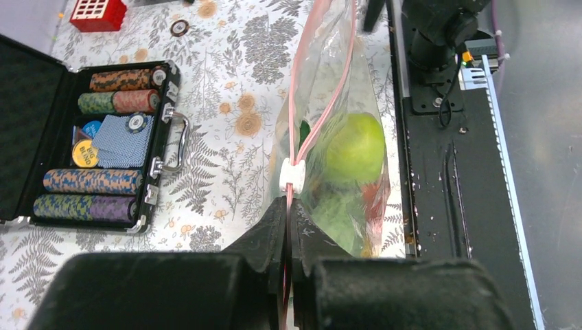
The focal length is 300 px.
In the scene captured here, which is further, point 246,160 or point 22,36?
point 22,36

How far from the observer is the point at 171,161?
19.59 inches

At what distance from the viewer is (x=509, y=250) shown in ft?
1.202

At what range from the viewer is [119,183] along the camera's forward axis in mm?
449

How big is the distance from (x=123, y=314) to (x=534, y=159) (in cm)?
50.1

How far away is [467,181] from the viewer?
40.0 cm

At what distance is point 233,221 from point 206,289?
0.428 m

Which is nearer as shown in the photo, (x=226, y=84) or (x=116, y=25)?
(x=226, y=84)

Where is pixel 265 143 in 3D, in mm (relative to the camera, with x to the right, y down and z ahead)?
(-44, -40, 476)

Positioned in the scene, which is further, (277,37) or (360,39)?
(277,37)

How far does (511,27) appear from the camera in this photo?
45.6cm

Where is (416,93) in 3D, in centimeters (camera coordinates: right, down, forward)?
(18.9, -11.4, 44.5)

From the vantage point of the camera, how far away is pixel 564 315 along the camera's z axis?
1.110 ft

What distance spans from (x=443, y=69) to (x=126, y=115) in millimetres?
529

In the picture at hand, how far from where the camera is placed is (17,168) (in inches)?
19.09

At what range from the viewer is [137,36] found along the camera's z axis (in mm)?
603

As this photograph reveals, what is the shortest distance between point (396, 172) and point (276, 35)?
12.88 inches

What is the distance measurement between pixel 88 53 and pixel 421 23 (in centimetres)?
64.6

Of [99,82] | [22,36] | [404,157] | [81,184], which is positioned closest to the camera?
[404,157]

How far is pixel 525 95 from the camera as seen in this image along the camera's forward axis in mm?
422

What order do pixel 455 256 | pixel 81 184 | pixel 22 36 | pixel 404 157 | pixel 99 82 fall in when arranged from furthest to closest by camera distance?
pixel 22 36 → pixel 99 82 → pixel 81 184 → pixel 404 157 → pixel 455 256

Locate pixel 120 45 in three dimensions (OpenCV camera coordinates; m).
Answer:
(-0.356, -0.253, 0.605)

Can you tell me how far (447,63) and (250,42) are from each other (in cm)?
33.5
